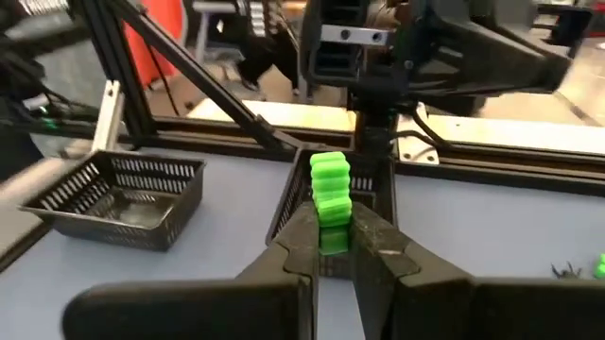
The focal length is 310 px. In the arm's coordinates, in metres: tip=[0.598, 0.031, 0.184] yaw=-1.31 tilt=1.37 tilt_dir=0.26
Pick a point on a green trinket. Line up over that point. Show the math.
Green trinket: pixel (330, 193)
Spot straight below the gripper: (331, 221)
Gap right in the picture ≈ -0.001 m
Gap up in the picture ≈ -0.003 m
Picture right, in the arm's axes = (cos(yaw), sin(yaw)) = (cos(-1.31), sin(-1.31)) = (0.258, -0.966)
Picture up, in the arm's axes = (-sin(yaw), cos(yaw)) = (0.966, 0.258)
Move = gap right * picture right + gap up * picture up = -0.001 * (0.258, -0.966) + (-0.003) * (0.966, 0.258) = (-0.003, 0.000) m
New position = tip + move = (0.598, 0.031) + (-0.003, 0.000) = (0.595, 0.031) m
Length of the move = sqrt((-0.003)^2 + 0.000^2) = 0.003 m
Lined up already (within 0.02 m)? 0.003 < 0.02, so yes
